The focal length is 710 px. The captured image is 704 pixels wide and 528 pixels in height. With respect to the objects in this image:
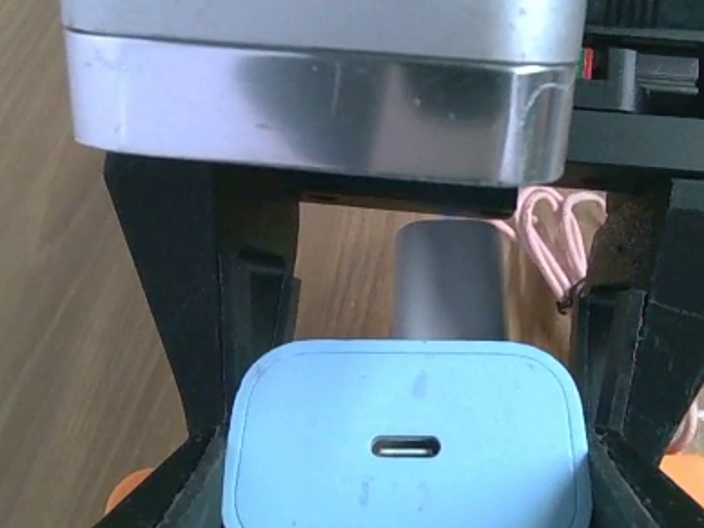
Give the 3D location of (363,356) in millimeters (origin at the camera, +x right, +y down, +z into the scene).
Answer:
(2, 12, 91)

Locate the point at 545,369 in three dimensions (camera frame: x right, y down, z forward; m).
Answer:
(0.024, 0.013, 0.088)

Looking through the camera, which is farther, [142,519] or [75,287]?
[75,287]

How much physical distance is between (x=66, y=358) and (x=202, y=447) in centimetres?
17.3

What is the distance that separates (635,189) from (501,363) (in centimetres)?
5.1

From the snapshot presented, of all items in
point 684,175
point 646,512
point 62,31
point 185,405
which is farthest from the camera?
point 62,31

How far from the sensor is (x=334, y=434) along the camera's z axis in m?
0.087

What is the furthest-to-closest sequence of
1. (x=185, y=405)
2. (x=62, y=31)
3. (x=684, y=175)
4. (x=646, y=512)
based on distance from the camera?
(x=62, y=31)
(x=185, y=405)
(x=684, y=175)
(x=646, y=512)

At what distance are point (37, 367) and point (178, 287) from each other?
0.462 feet

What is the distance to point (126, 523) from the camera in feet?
0.229

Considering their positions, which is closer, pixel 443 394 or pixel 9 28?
pixel 443 394

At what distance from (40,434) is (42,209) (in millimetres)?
88

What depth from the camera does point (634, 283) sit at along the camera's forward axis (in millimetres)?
120

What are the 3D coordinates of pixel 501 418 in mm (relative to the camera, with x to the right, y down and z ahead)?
(18, 18, 85)

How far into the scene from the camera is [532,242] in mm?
242

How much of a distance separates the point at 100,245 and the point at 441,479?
0.690ft

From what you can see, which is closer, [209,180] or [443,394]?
[443,394]

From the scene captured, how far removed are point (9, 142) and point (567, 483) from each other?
0.277 metres

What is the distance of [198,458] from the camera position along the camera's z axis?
3.31 inches

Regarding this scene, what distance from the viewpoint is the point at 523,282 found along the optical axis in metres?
0.246

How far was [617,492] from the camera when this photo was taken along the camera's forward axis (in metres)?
0.075

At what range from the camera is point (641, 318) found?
0.372 feet

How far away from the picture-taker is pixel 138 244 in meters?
0.122
